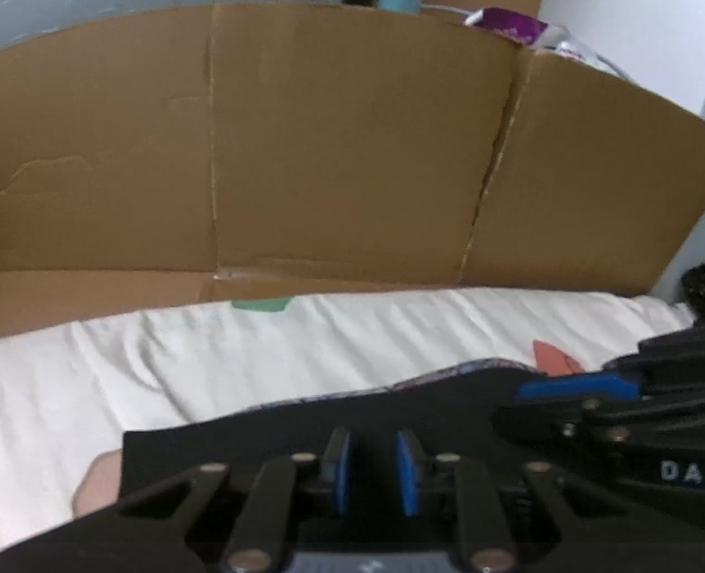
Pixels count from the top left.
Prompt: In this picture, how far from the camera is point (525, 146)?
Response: 0.276 meters

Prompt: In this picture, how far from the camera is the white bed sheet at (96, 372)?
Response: 0.218 meters

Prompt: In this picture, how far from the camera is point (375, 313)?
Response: 0.296 meters

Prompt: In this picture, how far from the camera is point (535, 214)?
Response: 0.313 meters

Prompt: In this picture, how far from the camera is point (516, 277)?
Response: 0.350 meters

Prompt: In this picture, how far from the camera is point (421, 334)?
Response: 0.284 meters

